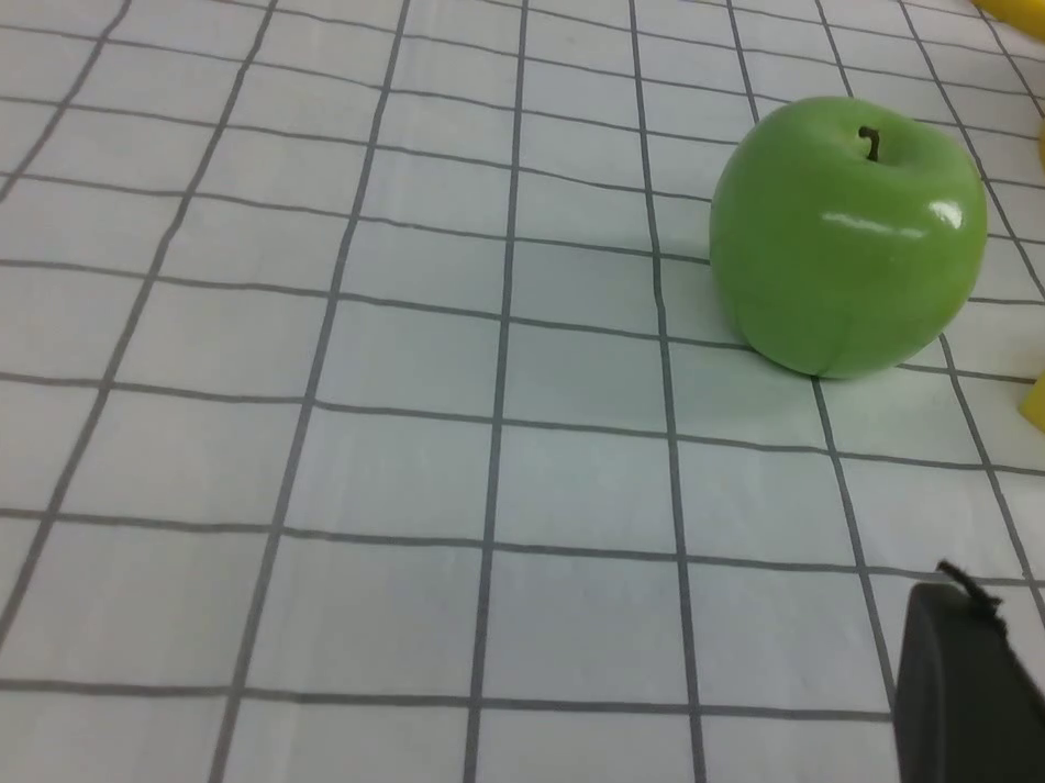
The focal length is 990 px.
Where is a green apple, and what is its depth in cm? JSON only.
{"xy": [845, 231], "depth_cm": 25.5}
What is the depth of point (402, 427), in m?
0.250
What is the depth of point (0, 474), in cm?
21.7
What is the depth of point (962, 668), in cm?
9.6
